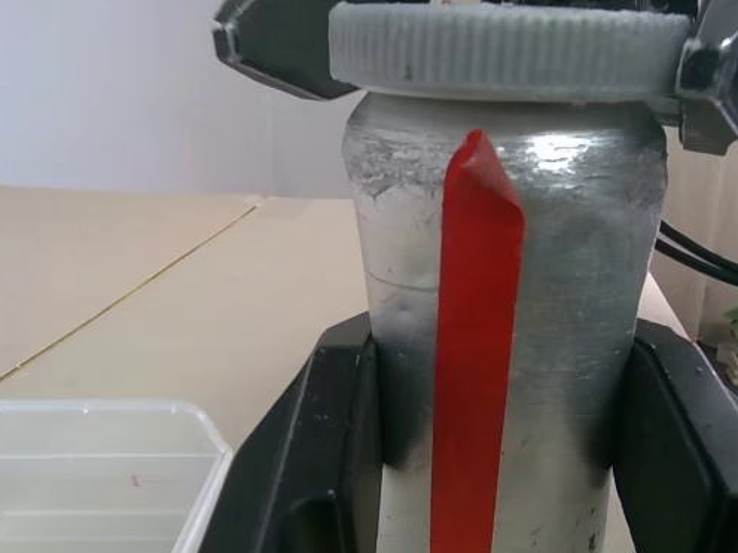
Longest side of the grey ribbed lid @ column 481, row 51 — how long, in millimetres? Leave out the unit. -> 39
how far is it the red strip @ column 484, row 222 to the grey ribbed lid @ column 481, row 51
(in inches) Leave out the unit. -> 0.7
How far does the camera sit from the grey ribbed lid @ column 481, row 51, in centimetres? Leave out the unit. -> 6.0
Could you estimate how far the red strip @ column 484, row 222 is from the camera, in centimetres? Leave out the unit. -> 6.4
